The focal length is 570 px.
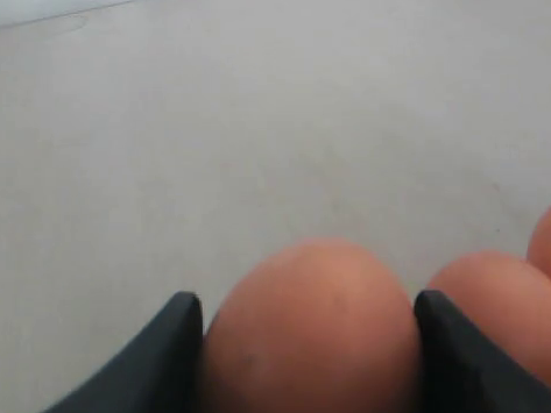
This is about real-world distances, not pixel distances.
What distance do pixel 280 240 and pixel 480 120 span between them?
0.155 meters

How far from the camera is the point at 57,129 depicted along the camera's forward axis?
0.396 meters

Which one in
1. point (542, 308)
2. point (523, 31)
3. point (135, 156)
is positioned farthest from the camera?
point (523, 31)

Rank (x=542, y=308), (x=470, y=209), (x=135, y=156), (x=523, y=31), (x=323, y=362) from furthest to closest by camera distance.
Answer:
(x=523, y=31), (x=135, y=156), (x=470, y=209), (x=542, y=308), (x=323, y=362)

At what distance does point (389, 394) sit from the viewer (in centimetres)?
9.1

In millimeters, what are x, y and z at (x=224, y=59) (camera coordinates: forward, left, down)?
(459, 41, -118)

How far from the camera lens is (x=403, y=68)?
1.352ft

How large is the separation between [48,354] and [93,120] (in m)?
0.202

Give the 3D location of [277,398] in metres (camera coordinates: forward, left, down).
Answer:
(0.088, 0.000, 0.029)

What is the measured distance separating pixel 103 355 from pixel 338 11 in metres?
0.392

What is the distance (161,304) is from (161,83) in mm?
230

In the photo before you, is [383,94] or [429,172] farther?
[383,94]

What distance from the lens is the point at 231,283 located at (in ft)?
0.848

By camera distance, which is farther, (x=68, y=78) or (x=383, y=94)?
(x=68, y=78)

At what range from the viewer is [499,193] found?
285 mm

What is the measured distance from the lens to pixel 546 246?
0.163 metres

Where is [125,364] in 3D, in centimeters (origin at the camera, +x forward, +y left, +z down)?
(9.1, 2.3, 2.4)

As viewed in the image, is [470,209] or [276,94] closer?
[470,209]

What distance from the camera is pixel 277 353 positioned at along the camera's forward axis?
3.56 inches

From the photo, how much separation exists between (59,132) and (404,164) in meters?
0.230

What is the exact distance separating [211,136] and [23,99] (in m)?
0.168

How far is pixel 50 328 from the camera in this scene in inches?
9.90

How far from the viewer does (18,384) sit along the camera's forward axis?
23.1 cm
